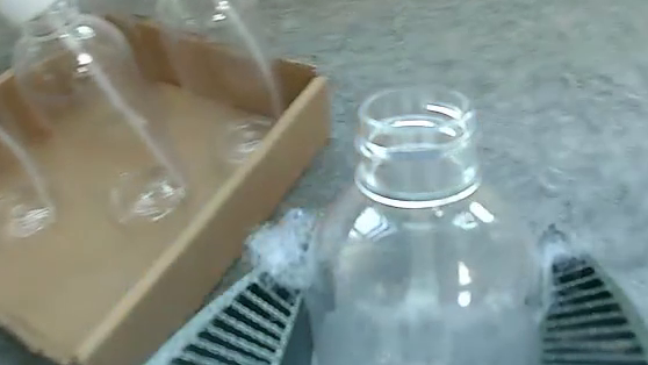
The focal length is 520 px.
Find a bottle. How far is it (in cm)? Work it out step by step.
Location: (426, 293)
Edges: (315, 263), (540, 271)
Apparent size = √((540 - 315)² + (271 - 263)²) = 225 px
True size ≈ 4.7 cm
Depth = focal length · true size / apparent size = 520 · 4.7 / 225 = 10.9 cm
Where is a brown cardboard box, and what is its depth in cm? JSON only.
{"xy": [91, 292], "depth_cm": 22.8}
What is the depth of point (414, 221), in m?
0.107
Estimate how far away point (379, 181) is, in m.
0.105
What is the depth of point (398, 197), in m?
0.105
